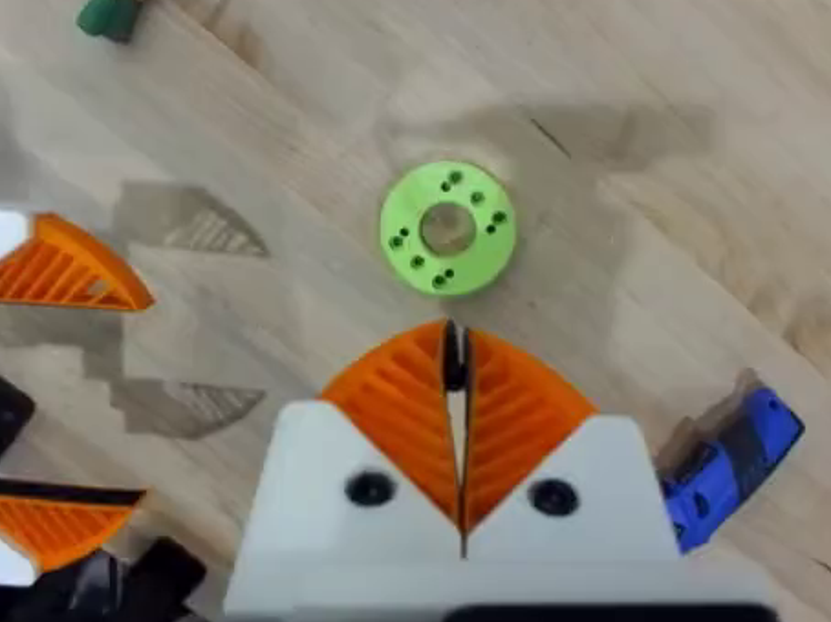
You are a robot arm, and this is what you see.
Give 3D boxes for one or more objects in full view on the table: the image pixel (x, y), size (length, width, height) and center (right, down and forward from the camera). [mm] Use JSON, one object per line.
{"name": "green ring", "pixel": [425, 185], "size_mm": [89, 87, 23], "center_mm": [21, -56, 451]}

